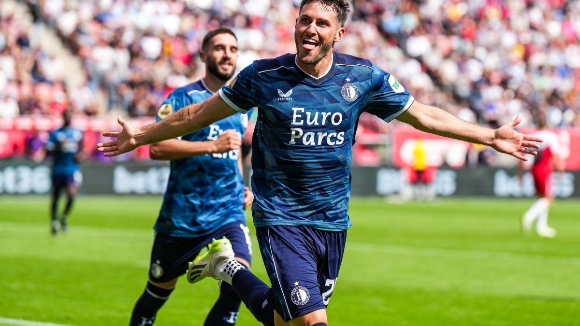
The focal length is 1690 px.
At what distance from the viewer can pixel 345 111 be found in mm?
10477

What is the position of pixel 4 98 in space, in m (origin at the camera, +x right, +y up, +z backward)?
(-8.32, 1.87, -49.41)

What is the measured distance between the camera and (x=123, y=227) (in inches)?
1416

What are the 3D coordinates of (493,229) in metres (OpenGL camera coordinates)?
(4.56, -1.50, -38.00)

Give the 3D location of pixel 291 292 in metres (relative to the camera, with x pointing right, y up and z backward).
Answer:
(0.01, -0.77, -10.08)

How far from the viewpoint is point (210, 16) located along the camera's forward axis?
6216 cm

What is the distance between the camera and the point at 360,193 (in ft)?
184

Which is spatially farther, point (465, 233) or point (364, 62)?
point (465, 233)

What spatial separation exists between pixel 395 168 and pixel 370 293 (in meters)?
35.5

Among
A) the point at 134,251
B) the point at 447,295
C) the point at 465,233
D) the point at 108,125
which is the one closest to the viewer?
the point at 447,295

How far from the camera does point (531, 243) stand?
109ft

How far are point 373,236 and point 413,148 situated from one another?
2447cm

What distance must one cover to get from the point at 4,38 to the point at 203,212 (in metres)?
39.2

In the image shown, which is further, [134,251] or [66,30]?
[66,30]

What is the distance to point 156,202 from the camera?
49.8m

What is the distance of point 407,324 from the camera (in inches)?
679

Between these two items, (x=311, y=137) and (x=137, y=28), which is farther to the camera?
(x=137, y=28)

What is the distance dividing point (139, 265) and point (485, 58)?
159 feet

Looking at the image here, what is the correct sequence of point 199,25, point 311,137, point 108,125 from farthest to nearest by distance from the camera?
point 199,25 > point 108,125 > point 311,137

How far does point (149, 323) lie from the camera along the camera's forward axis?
13789 millimetres

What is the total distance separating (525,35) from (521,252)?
1856 inches

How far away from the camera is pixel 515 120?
1099cm

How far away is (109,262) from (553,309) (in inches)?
337
